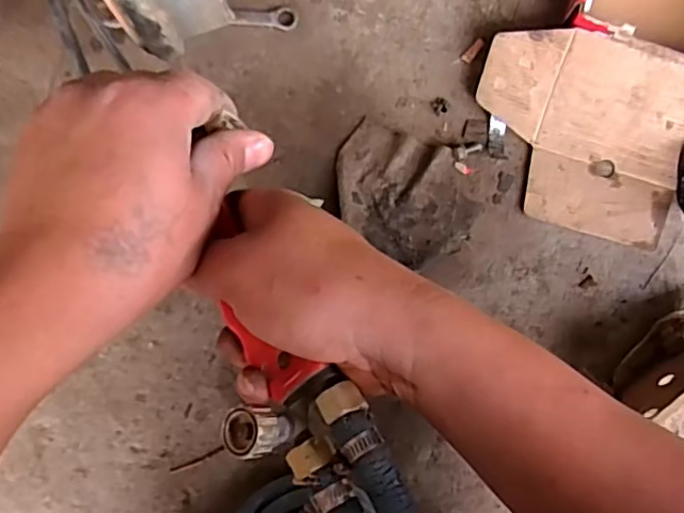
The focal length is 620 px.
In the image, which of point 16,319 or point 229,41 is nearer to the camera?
point 16,319

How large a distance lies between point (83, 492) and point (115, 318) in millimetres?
436

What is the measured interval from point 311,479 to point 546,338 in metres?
0.409

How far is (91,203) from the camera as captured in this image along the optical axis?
0.815 ft

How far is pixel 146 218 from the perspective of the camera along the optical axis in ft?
0.835

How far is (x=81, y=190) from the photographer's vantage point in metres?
0.249

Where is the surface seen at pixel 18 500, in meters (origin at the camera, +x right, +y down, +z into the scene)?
(-0.296, 0.230, 0.614)

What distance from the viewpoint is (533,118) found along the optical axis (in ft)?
2.076

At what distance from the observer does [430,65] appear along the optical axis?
65.5cm

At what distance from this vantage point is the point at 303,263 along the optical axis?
25.4 centimetres

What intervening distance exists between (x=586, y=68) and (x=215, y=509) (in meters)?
0.563

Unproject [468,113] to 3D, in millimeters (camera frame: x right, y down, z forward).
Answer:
(136, -149, 649)

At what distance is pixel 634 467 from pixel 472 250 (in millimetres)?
431

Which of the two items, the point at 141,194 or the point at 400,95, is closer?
the point at 141,194

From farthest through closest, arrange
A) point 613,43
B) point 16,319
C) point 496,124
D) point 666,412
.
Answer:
point 496,124 > point 613,43 > point 666,412 > point 16,319

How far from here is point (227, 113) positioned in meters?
0.328

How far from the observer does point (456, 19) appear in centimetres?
65.8

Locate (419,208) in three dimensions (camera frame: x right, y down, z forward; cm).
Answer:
(8.3, -4.8, 63.8)

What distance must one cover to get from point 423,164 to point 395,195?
4.6cm

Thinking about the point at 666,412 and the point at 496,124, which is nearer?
the point at 666,412

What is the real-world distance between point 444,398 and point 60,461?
50.0 centimetres

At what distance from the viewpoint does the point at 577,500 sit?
21.5 cm

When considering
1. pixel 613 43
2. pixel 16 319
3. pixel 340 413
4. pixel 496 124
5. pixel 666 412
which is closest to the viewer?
pixel 16 319
